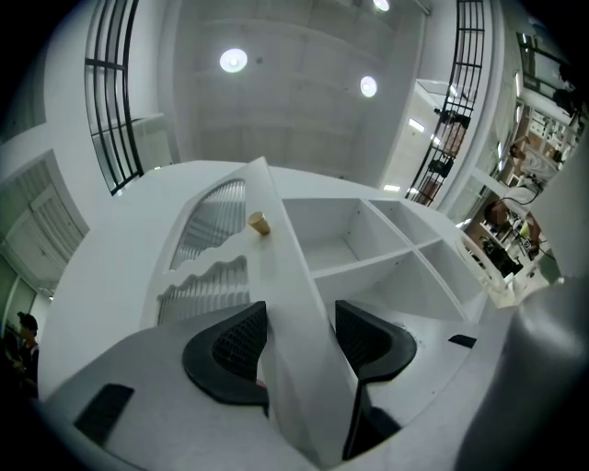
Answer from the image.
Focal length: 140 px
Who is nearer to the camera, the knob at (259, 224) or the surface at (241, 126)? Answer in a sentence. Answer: The closer one is the knob at (259, 224).
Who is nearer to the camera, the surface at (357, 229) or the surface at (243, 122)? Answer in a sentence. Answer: The closer one is the surface at (357, 229).
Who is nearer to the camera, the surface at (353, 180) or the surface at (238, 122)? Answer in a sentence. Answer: The closer one is the surface at (238, 122).
